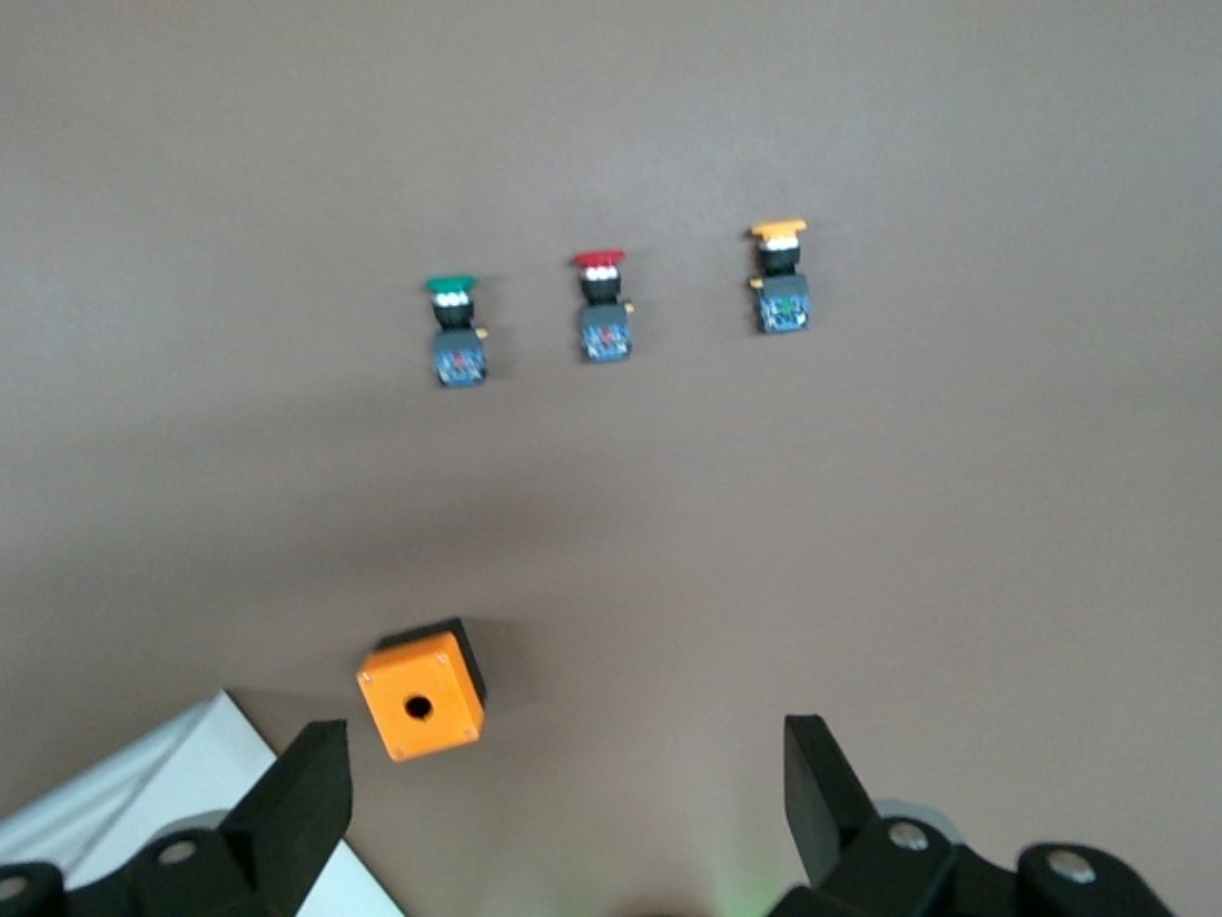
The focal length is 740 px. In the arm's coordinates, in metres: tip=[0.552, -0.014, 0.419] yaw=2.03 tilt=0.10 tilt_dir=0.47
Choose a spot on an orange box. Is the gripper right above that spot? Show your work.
Orange box: pixel (422, 682)
Where the gripper would land: (595, 420)
Offset right in the image ≈ -0.133 m
Offset up in the image ≈ -0.188 m
Image right, in the arm's axes = (cos(yaw), sin(yaw)) = (cos(2.03), sin(2.03)) = (-0.443, 0.896)
Image up, in the arm's axes = (-sin(yaw), cos(yaw)) = (-0.896, -0.443)
Move = offset right × image right + offset up × image up = -0.133 × (-0.443, 0.896) + (-0.188) × (-0.896, -0.443) = (0.227, -0.036) m
Goal = tip + move = (0.552, -0.014) + (0.227, -0.036) = (0.779, -0.050) m
Length of the move = √(0.227² + (-0.036)²) = 0.230 m
Lined up (within 0.02 m)? 0.230 ≥ 0.02, so no
